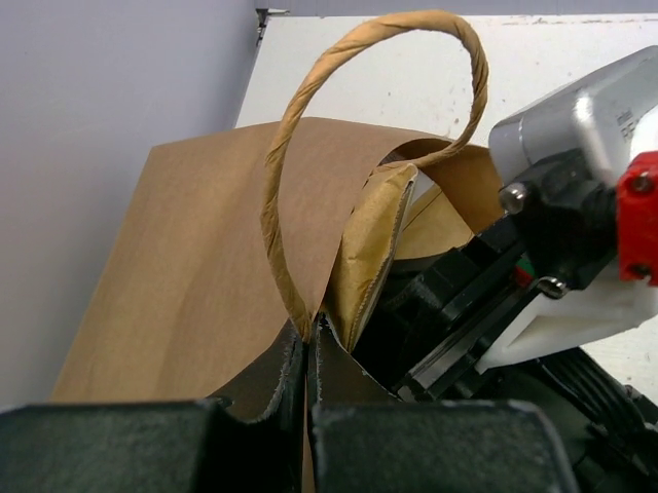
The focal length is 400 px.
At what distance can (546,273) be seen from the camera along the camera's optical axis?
87 millimetres

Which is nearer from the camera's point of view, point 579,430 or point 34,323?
point 579,430

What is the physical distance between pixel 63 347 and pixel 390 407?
0.421 metres

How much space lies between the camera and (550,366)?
12.7 centimetres

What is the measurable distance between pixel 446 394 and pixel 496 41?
61.0 centimetres

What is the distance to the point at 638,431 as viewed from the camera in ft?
0.392

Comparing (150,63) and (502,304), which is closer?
(502,304)

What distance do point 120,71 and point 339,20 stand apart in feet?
1.229

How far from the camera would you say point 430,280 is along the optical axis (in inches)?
4.67

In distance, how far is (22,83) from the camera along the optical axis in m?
0.305

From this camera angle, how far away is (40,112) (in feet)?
1.055

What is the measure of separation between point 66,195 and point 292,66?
387mm

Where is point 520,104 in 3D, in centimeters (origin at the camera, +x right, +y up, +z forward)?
(24.5, 19.3, 52.7)

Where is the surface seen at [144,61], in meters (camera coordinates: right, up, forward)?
(-0.209, 0.206, 0.433)

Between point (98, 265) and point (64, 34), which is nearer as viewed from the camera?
point (64, 34)

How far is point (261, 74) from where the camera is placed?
2.002ft

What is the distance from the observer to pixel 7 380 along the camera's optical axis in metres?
0.314

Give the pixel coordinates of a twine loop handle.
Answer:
[272,190]
